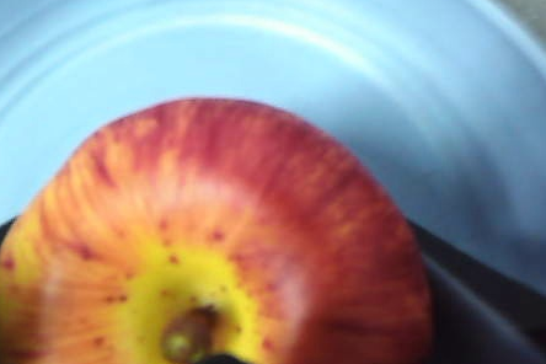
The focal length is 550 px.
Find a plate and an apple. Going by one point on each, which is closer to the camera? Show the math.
Plate: pixel (305, 14), depth ≈ 15.9 cm
Apple: pixel (209, 226), depth ≈ 7.9 cm
Compare the depths: 7.9 < 15.9
Closer: apple
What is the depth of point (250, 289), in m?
0.078
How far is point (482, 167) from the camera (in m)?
0.134
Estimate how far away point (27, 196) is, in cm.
16.3
